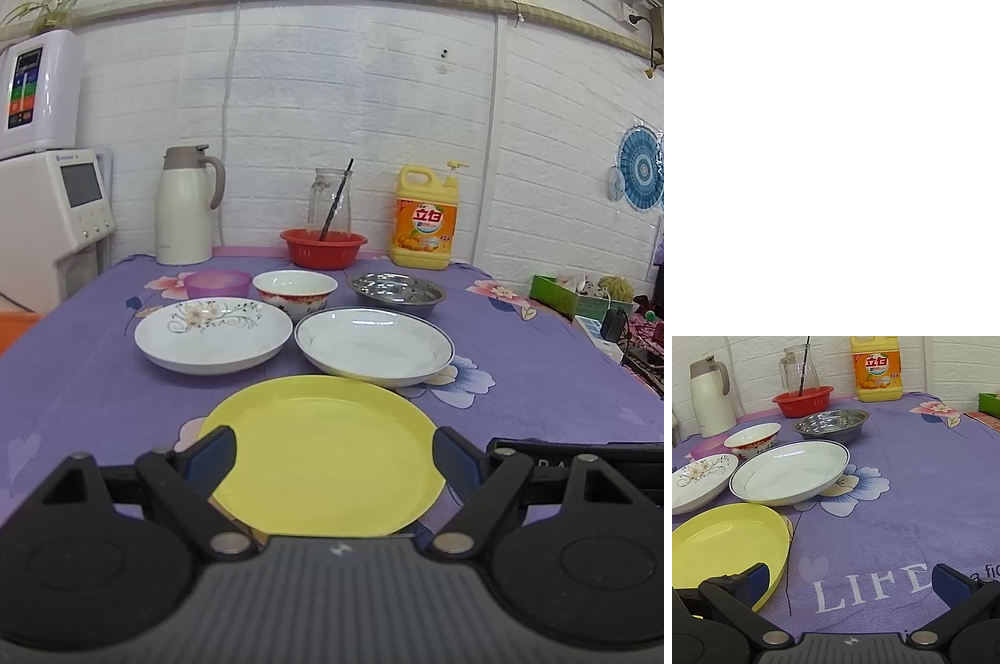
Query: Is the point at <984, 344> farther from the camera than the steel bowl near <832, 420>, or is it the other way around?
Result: the point at <984, 344>
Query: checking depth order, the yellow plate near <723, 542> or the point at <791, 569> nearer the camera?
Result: The point at <791, 569>, it seems.
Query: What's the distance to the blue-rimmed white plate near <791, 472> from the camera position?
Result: Somewhere near 37.9 cm.
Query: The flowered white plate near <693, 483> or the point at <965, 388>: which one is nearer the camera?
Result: Going with the flowered white plate near <693, 483>.
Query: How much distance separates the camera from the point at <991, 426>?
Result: Roughly 64.6 cm.
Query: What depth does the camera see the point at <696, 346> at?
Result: I'd say 66.7 cm.
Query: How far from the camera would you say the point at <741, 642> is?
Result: It's roughly 5.2 cm from the lens.
